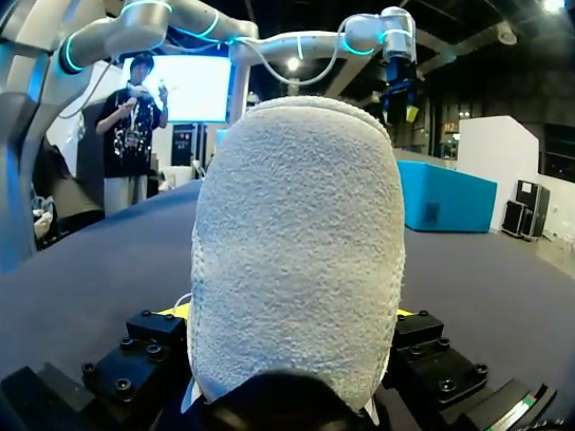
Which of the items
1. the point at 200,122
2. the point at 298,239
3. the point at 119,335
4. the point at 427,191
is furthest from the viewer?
the point at 200,122

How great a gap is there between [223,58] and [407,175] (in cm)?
193.0

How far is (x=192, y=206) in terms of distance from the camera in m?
0.477

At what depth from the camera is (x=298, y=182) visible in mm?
58

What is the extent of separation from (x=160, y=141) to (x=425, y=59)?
6.644m

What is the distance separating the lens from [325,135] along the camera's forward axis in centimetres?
6.0

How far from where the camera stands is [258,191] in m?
0.058

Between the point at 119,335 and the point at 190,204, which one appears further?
the point at 190,204

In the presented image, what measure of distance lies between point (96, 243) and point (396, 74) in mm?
734

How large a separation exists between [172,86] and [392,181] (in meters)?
2.088

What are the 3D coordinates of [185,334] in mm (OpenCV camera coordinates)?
(-43, 50, 77)

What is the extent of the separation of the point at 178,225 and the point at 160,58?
2000 mm

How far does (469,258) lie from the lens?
274 mm

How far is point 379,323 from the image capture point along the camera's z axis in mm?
53

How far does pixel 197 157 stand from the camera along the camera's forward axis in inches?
159.50

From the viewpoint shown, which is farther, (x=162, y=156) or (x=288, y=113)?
(x=162, y=156)

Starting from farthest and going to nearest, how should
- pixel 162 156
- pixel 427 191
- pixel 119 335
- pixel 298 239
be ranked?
pixel 162 156 → pixel 427 191 → pixel 119 335 → pixel 298 239

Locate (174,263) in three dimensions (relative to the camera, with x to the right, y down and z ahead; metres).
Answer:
(-0.126, 0.054, 0.223)

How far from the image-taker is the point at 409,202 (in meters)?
0.432

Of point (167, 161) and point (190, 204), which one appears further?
point (167, 161)

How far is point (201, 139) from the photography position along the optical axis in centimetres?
402.3

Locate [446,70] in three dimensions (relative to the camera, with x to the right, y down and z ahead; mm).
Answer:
(4278, -3939, 3859)

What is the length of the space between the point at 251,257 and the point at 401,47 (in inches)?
25.92
